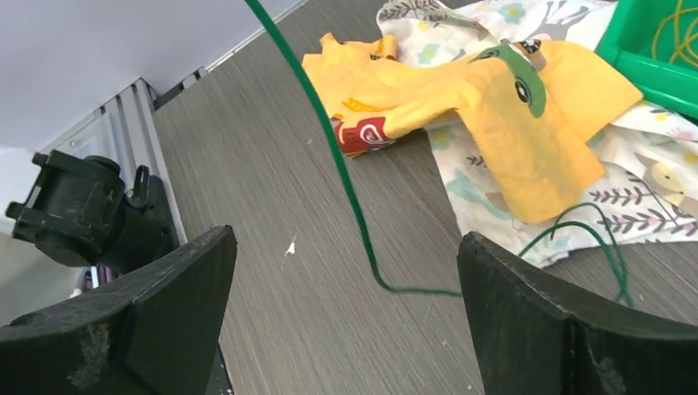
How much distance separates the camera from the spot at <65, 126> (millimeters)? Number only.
674
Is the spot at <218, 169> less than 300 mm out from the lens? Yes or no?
No.
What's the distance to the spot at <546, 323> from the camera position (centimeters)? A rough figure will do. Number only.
8
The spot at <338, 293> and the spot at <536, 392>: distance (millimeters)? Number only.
304
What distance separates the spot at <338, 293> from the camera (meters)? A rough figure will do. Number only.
0.39
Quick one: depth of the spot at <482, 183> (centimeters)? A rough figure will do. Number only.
37
